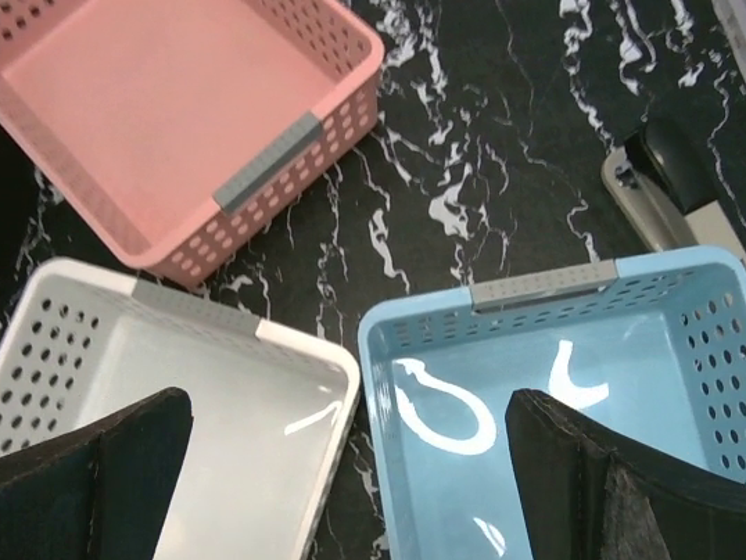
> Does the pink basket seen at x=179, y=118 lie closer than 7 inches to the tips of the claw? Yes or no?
no
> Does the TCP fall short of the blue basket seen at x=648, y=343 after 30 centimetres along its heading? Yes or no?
no
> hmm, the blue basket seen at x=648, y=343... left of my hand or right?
right
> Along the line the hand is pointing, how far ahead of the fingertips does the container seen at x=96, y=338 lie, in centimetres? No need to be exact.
roughly 16 centimetres
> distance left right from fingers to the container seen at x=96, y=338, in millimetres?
left by 188 millimetres
